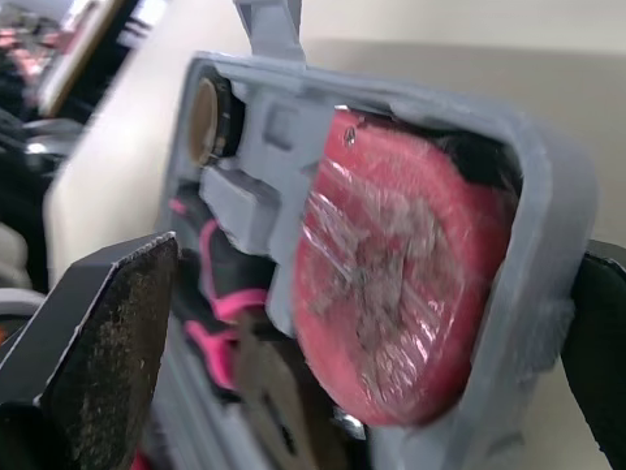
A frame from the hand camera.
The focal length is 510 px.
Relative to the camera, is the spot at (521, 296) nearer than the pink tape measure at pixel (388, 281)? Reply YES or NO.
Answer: YES.
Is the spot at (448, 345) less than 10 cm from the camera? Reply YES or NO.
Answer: YES.
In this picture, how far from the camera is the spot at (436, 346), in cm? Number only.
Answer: 8.1
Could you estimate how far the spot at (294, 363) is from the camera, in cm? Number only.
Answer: 14.1
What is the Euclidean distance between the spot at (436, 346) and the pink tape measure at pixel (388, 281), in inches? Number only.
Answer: 0.7
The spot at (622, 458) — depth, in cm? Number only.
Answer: 7.6
